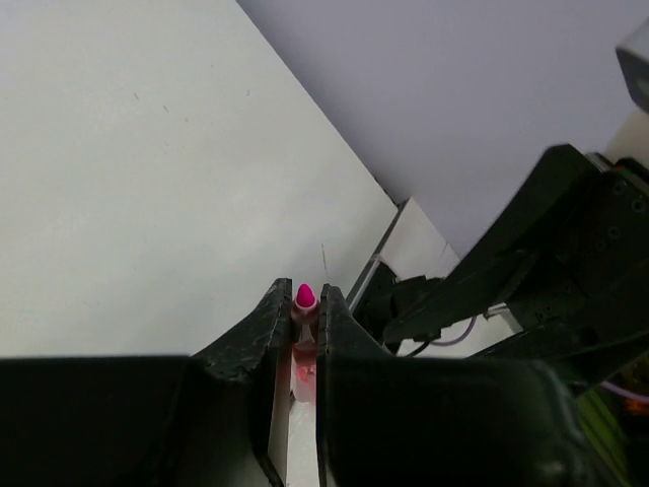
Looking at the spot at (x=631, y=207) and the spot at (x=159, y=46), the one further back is the spot at (x=159, y=46).
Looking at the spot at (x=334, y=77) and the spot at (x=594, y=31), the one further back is the spot at (x=334, y=77).
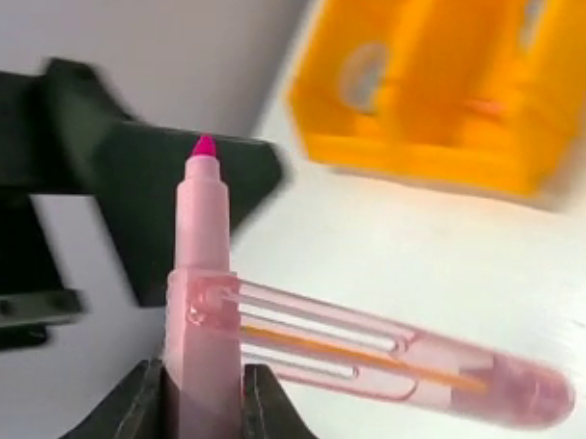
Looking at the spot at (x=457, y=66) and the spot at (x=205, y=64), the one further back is the spot at (x=205, y=64).
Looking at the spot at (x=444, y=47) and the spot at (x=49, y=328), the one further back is the spot at (x=444, y=47).
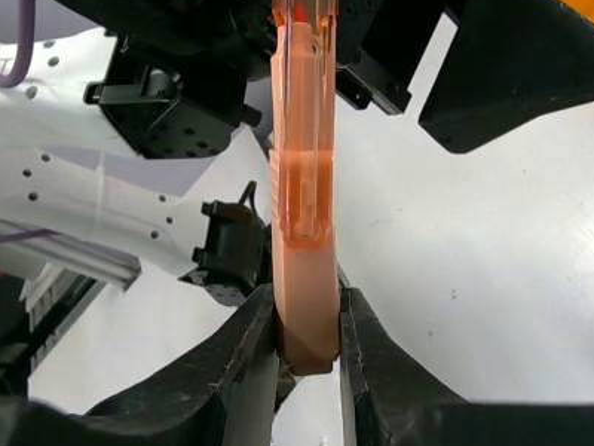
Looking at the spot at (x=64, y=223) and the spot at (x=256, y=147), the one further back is the spot at (x=256, y=147).
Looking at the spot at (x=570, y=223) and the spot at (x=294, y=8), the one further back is the spot at (x=570, y=223).
